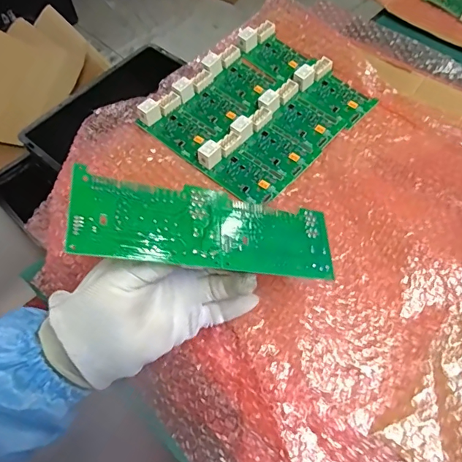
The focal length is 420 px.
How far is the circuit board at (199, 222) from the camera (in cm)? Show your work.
Edge pixels: (67, 207), (327, 236)
Real span: about 18.3 cm
Apparent span = sqrt((327 - 67)^2 + (236 - 207)^2) = 262 px
Depth = focal length * real span / apparent span = 420 * 18.3 / 262 = 29.3 cm
